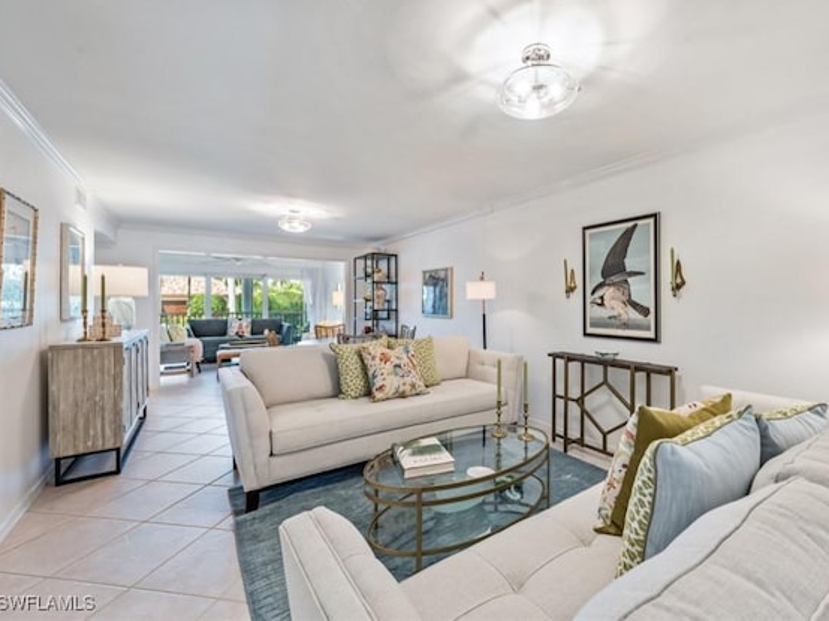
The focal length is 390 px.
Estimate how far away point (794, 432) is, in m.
1.15
